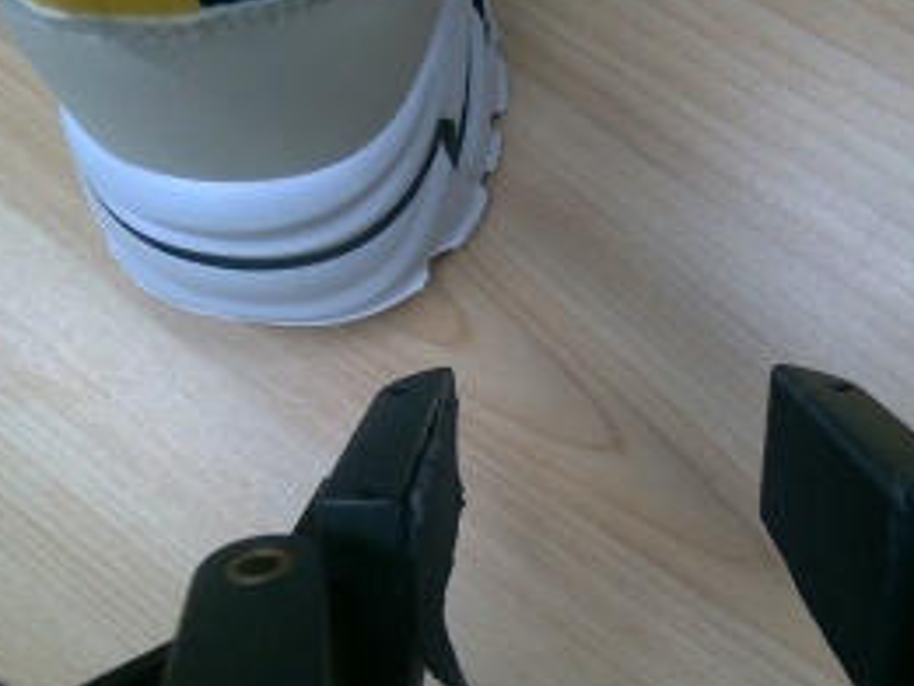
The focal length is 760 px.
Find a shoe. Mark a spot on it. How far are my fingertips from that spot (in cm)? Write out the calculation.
Where the fingertips would meet: at (608, 415), depth ≈ 11.2 cm
Shoe: at (278, 117), depth ≈ 10.9 cm
Ahead = object depth - fingertip depth = 10.9 - 11.2 = -0.3 cm
Right of the fingertips ≈ -4.7 cm
Down from the fingertips ≈ -4.3 cm
Total distance = sqrt(ahead^2 + right^2 + down^2) = sqrt((-0.3)^2 + (-4.7)^2 + (-4.3)^2) = 6.4 cm
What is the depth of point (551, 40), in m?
0.169
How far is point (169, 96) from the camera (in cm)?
10.0
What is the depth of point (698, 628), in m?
0.156
